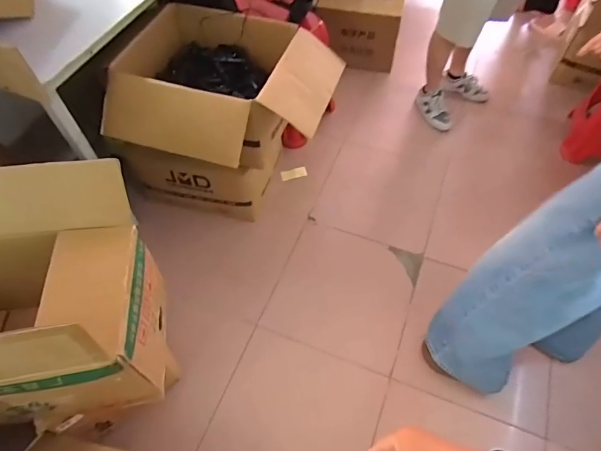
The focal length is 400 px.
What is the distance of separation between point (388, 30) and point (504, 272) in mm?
1521

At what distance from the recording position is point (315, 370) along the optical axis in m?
1.318

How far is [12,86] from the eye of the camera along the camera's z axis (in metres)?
1.090

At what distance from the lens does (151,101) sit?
123.1 cm

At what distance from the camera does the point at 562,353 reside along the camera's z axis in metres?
1.323

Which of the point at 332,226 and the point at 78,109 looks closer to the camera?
the point at 78,109

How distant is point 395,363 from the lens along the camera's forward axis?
4.452ft

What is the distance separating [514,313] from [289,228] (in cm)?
89.9

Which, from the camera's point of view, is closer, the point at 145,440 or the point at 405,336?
the point at 145,440

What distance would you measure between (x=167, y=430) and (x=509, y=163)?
6.746 feet

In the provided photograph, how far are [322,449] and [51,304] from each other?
868 millimetres

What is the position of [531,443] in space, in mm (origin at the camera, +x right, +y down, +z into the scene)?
(722, 680, 1244)

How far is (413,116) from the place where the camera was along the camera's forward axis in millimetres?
2013

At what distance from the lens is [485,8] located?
1.552m

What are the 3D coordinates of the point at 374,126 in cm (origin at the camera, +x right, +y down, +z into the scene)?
(37.4, -50.3, 202.8)

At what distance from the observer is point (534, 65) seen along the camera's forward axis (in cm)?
225.3

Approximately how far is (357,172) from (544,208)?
1.069m

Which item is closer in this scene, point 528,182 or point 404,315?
point 404,315

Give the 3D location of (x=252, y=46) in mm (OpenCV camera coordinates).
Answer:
(-173, -650, 1461)

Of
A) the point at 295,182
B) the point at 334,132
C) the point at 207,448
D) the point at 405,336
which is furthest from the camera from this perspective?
the point at 334,132

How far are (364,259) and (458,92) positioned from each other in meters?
1.108

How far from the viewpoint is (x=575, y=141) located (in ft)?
6.005

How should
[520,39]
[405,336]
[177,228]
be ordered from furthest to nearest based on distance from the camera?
[520,39]
[177,228]
[405,336]
